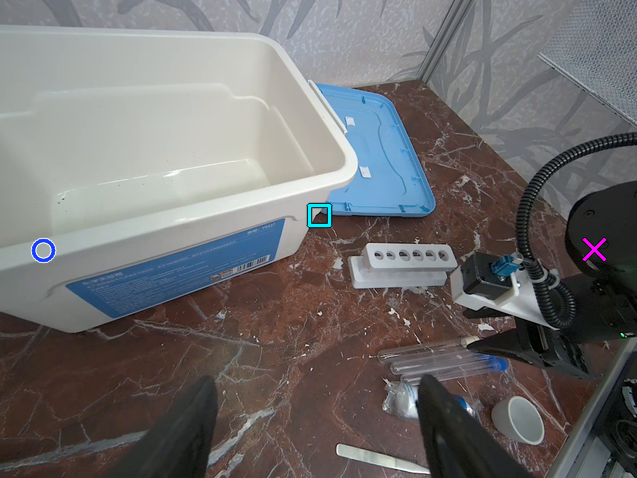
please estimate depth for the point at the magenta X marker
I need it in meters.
~0.19 metres.

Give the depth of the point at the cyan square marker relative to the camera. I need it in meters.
~0.44 metres.

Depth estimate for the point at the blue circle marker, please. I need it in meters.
~0.15 metres.

